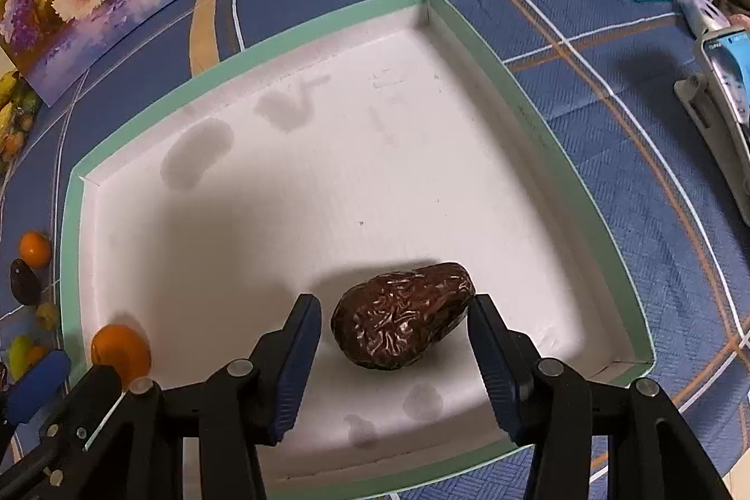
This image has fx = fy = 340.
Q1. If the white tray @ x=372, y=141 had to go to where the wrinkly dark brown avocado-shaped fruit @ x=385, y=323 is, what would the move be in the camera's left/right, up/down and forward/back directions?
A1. 8 mm to the right, then 74 mm down, then 61 mm back

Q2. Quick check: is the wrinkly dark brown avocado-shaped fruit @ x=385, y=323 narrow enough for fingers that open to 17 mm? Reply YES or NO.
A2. NO

